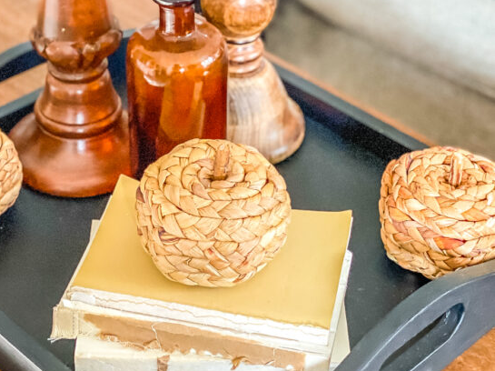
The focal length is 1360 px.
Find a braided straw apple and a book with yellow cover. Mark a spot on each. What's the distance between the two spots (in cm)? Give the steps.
Braided straw apple: pixel (212, 212), depth ≈ 90.5 cm
Book with yellow cover: pixel (212, 312), depth ≈ 90.9 cm
Offset across the image ≈ 6.7 cm
Depth offset = 90.9 - 90.5 = 0.4 cm
Straight-line distance = √(offset across the image² + depth offset²) = √(6.7² + 0.4²) = 6.7 cm
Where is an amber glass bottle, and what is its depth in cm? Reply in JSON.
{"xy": [175, 77], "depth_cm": 99.3}
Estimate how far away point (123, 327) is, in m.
0.918
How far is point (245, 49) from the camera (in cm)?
108.5
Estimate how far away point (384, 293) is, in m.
1.003
